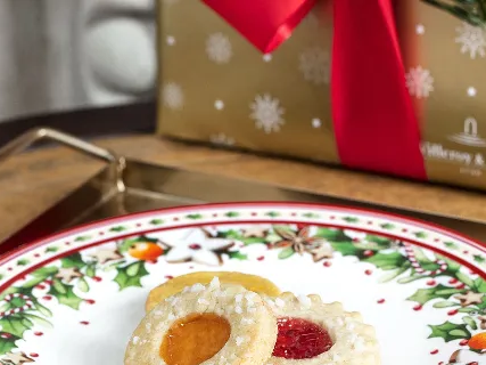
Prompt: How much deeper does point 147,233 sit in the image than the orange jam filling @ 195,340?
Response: 0.110 m.

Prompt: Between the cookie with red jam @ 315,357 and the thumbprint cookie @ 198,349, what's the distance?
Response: 0.040 m.

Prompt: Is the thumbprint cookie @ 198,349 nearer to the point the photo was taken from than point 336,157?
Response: Yes.

